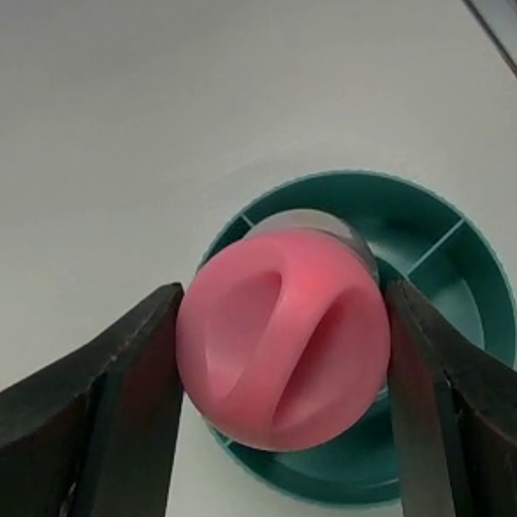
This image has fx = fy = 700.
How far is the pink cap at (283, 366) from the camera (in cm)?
13.2
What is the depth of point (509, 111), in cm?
43.4
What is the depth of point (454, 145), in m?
0.430
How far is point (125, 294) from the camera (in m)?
0.412
